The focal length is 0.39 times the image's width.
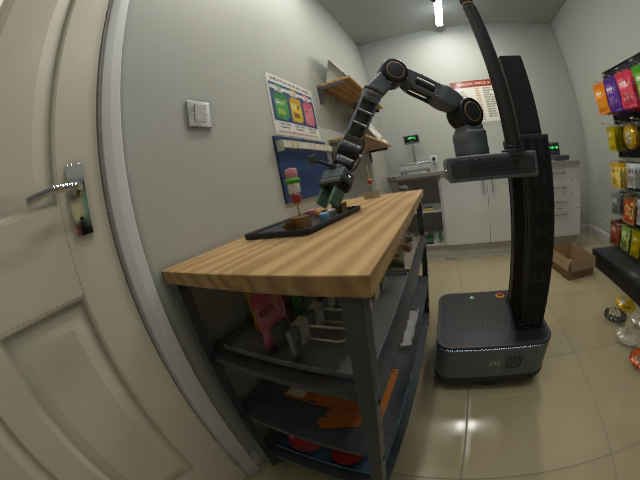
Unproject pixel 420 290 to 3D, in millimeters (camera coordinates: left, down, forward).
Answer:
(-489, 246, 1136)

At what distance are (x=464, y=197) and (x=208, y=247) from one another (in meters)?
2.173

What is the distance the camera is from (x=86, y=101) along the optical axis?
31.5 cm

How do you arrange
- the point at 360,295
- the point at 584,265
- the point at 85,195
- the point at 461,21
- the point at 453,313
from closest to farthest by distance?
the point at 360,295
the point at 85,195
the point at 453,313
the point at 584,265
the point at 461,21

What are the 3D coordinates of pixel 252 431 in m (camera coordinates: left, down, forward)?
(0.211, 0.598, 0.603)

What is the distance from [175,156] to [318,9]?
2007mm

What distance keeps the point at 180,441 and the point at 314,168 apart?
3.979 feet

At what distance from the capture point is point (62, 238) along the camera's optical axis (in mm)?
299

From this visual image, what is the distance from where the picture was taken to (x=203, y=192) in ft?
2.080

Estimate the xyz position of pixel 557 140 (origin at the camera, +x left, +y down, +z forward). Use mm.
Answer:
(-2663, -1116, 1742)

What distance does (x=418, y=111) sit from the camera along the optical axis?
2426 mm

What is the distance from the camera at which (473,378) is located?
77.6 centimetres

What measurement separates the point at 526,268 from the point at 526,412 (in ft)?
1.886

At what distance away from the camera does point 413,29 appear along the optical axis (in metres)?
2.029

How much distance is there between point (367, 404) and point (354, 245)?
26.4 cm

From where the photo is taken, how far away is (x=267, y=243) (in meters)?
0.568

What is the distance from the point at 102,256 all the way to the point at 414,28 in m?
3.326

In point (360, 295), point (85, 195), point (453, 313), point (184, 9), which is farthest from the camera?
point (453, 313)

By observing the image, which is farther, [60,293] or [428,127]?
[428,127]

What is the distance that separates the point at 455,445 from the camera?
1.893 ft

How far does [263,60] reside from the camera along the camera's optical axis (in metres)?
0.876

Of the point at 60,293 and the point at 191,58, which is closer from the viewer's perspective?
the point at 60,293

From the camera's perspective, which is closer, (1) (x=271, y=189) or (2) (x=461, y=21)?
(1) (x=271, y=189)
